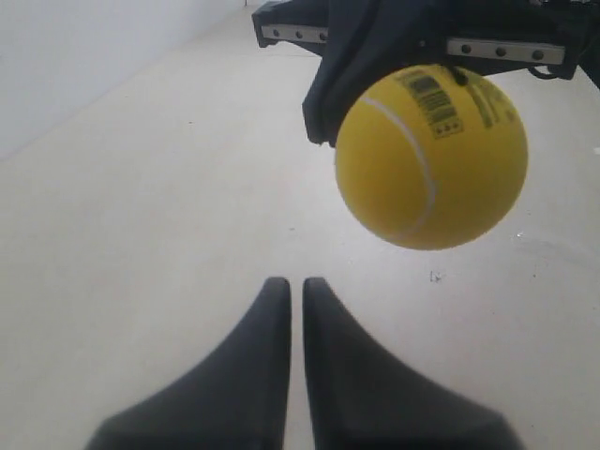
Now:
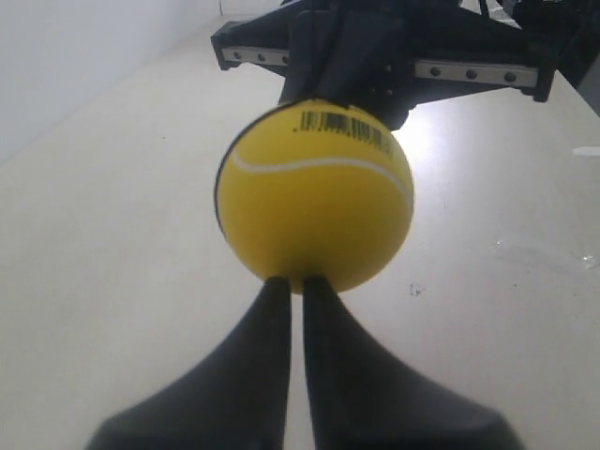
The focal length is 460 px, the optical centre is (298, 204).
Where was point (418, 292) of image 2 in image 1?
[438, 279]
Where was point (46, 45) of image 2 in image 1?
[79, 28]
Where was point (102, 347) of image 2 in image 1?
[132, 315]
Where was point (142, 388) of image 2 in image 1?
[170, 355]
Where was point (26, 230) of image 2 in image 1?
[58, 204]
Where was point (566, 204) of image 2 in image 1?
[588, 201]
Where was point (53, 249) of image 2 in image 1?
[84, 224]
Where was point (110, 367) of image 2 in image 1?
[139, 335]
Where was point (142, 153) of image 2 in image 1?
[168, 136]
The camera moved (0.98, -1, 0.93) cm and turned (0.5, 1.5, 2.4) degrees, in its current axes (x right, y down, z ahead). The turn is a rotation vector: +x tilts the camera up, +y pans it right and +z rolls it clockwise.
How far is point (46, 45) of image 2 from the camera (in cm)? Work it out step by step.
Same point in image 1: (79, 28)
Lens distortion: small
Without the rotation = (79, 28) rotated by (-0.5, -1.5, -2.4) degrees = (58, 40)
Disparity in x = 58 − 46 = 12 px
Pixels from centre = 58 − 298 = -240 px
Depth = (focal length × move right − pixels from centre × move ahead) / disparity = (460 × 0.98 − (-240) × 0.93) / 12 = (450.8 − (-223.2)) / 12 = 674 / 12 = 56.2 cm
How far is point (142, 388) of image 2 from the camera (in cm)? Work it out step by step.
Same point in image 1: (170, 355)
Lens distortion: small
Without the rotation = (170, 355) rotated by (-0.5, -1.5, -2.4) degrees = (163, 366)
Disparity in y = 366 − 388 = -22 px
Pixels from centre = 366 − 204 = 162 px
Depth = (focal length × move down − pixels from centre × move ahead) / disparity = (460 × (-1) − 162 × 0.93) / (-22) = (-460 − 150.66) / (-22) = -610.66 / (-22) = 27.8 cm
